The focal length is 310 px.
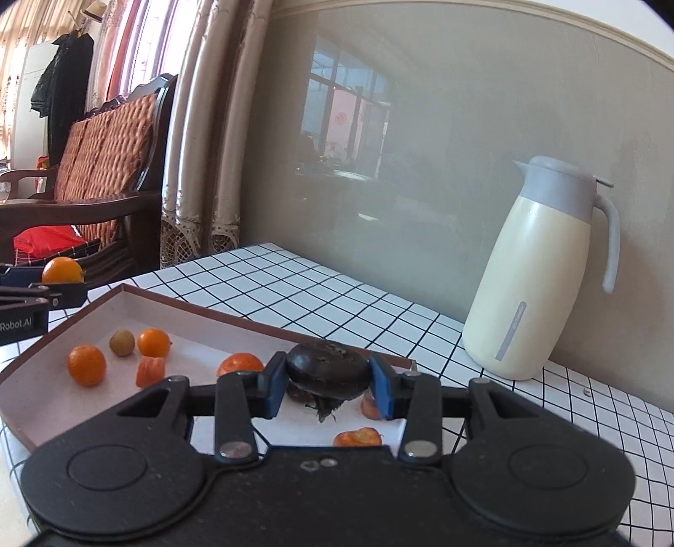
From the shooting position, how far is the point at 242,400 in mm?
78

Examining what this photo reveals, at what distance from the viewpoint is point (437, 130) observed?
442 millimetres

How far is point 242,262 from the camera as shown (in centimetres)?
54.8

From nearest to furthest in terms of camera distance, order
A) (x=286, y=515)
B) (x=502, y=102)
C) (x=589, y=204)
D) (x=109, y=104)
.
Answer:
(x=286, y=515) < (x=589, y=204) < (x=502, y=102) < (x=109, y=104)

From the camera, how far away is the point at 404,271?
0.535 metres

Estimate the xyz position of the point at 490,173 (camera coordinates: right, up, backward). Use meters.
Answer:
(0.248, 0.172, -0.414)

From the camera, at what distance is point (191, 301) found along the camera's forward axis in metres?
0.398

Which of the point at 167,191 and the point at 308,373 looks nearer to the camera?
the point at 308,373

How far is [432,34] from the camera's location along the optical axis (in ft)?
1.277

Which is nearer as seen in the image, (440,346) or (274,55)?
(440,346)

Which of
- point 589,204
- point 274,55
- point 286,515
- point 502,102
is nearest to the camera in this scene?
point 286,515

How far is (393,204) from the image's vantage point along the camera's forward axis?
0.519m

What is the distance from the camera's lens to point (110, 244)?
690 mm

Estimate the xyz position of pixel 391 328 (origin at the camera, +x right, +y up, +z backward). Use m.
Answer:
(0.085, -0.059, -0.427)

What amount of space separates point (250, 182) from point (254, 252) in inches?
7.94

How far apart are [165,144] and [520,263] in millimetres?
799

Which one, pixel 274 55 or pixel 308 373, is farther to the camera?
pixel 274 55

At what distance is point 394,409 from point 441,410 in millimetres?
27

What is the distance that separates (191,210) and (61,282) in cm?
49.7

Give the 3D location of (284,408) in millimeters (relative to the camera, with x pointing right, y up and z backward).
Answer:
(-39, -108, -261)

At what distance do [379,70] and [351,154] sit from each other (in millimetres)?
172

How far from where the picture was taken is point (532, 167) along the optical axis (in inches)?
11.72

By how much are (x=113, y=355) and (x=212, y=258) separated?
30.1cm
